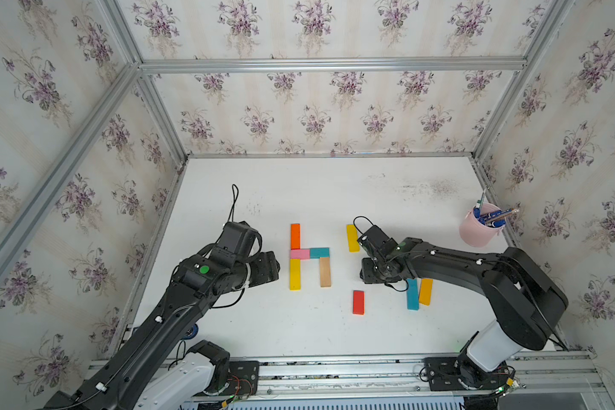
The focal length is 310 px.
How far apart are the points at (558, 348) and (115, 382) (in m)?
0.99
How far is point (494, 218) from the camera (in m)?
0.93
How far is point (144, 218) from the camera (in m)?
1.02
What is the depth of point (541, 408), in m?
0.71
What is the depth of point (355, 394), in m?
0.73
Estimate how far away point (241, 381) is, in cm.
73.4
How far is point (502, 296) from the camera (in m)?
0.45
